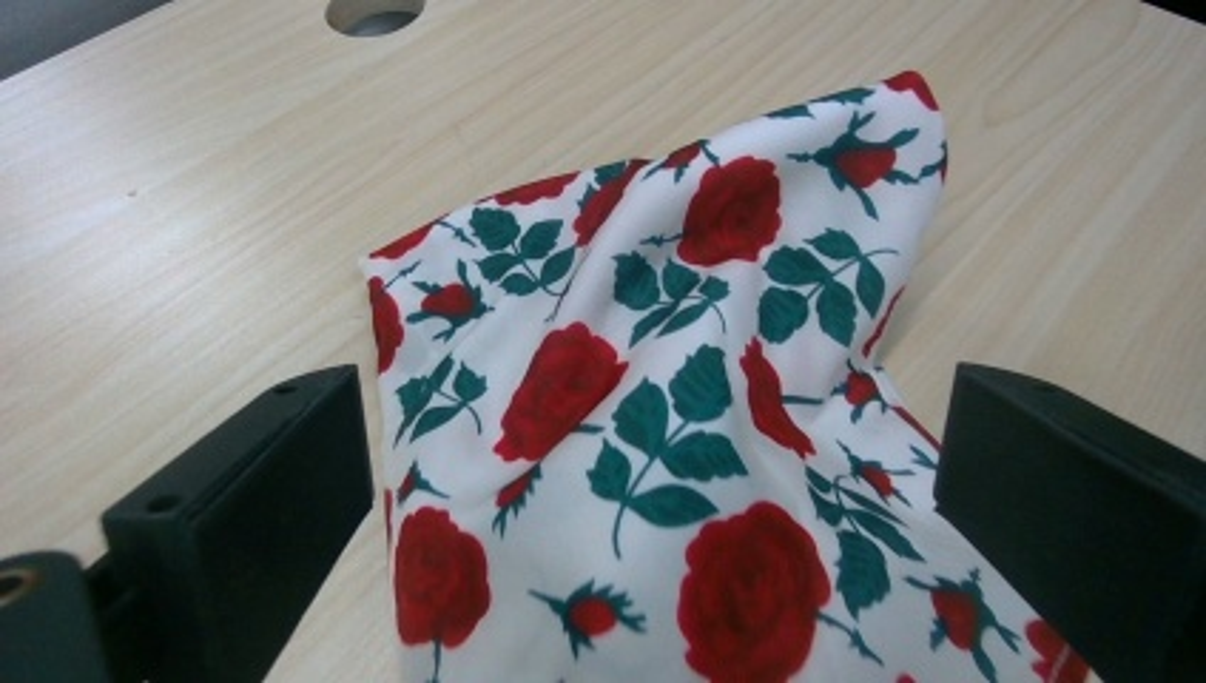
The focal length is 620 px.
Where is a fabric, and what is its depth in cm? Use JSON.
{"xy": [664, 522], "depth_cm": 11.7}
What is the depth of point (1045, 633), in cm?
13.6
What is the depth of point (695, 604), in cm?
11.1
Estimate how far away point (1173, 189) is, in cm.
23.8
